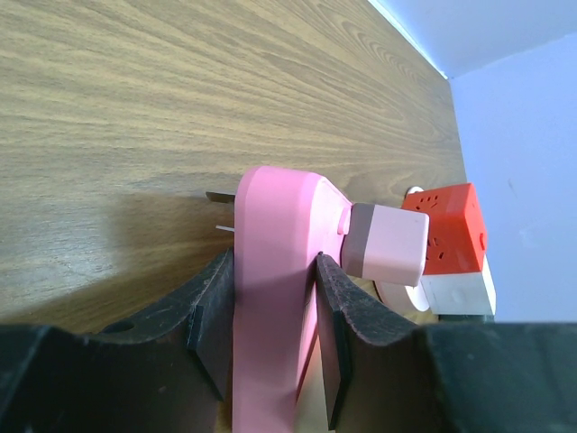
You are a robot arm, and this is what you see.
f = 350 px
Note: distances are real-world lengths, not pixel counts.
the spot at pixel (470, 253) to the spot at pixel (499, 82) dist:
61.5 cm.
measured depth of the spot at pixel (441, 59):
66.9 cm.
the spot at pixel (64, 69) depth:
13.7 cm.
